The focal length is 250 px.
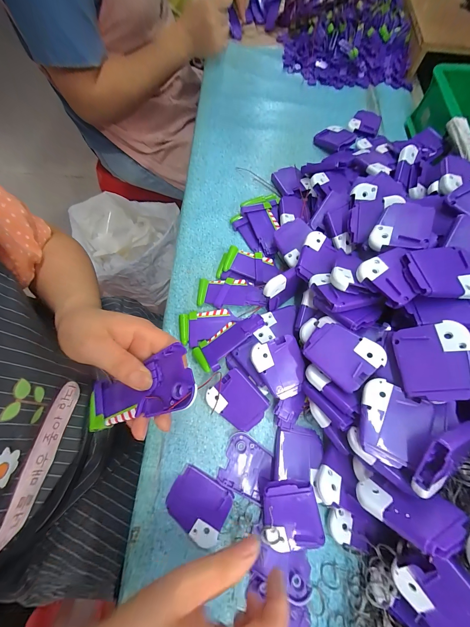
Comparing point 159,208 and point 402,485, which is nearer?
point 402,485

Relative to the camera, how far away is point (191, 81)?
26.66 inches

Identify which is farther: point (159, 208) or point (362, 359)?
point (159, 208)

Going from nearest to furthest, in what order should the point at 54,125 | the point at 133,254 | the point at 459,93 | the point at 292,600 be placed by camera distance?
the point at 292,600
the point at 459,93
the point at 133,254
the point at 54,125

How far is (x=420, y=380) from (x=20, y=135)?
180.6cm

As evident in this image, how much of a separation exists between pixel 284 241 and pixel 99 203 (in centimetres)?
77.0

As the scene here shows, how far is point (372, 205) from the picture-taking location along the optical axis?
0.281 metres

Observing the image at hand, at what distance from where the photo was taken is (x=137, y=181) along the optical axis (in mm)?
737

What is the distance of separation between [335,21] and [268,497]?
0.791 metres

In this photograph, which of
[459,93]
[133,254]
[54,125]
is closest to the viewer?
[459,93]

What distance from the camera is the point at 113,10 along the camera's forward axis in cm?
47.1

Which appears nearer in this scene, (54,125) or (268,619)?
(268,619)

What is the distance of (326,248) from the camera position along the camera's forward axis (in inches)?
11.77

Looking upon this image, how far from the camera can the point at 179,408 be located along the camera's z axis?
193mm

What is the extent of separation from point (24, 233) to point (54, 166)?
149.0 centimetres

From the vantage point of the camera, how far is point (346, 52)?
1.497 feet

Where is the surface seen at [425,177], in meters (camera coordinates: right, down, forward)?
(0.246, -0.176, 0.322)

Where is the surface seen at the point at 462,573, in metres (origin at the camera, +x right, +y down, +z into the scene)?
(0.155, 0.178, 0.170)

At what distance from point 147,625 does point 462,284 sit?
0.335 metres

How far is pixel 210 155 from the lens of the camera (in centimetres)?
43.3

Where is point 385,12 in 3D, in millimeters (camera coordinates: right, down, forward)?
(280, -561, 465)

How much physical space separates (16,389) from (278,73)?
2.268 ft

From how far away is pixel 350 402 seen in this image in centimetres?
22.8
